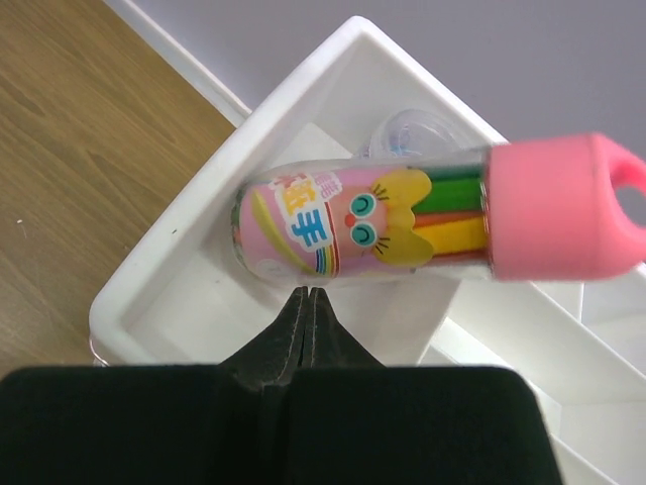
In terms of distance from the camera, does the point at (x=418, y=196) exceed the point at (x=397, y=139)? Answer yes or no.
No

In terms of distance from the camera, does the point at (x=368, y=50) exceed the point at (x=309, y=88)? Answer yes or no.
Yes

In terms of distance from the camera, does the point at (x=223, y=194) exceed the point at (x=528, y=235)? Answer yes or no.
Yes

